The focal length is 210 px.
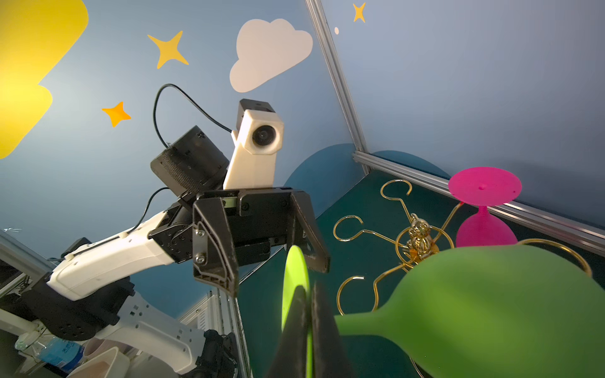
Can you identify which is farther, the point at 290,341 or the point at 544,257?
the point at 544,257

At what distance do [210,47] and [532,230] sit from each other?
36.24 inches

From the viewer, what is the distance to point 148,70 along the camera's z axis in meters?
0.564

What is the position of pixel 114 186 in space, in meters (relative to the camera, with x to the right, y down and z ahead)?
(-0.537, 0.035, 0.600)

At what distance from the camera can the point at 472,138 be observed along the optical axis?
515mm

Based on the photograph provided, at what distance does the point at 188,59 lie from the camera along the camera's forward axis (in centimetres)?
59.6

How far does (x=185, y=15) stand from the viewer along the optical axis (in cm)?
56.7

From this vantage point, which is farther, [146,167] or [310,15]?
[310,15]

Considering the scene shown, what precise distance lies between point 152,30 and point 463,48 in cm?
73.1

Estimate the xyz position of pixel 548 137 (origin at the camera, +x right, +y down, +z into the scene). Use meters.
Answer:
(0.456, -0.061, 0.395)

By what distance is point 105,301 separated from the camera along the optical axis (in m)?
0.354

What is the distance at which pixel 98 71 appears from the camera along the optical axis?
0.523 m

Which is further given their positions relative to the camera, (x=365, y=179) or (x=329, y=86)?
(x=365, y=179)

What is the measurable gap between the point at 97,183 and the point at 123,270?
42.6 cm

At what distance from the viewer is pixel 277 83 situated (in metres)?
0.720

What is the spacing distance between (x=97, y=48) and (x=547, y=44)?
90.5 cm

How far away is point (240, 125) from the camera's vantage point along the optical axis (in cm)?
18.8

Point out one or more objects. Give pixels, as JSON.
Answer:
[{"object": "wine glass rack", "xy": [416, 242]}, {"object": "pink wine glass", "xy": [484, 209]}]
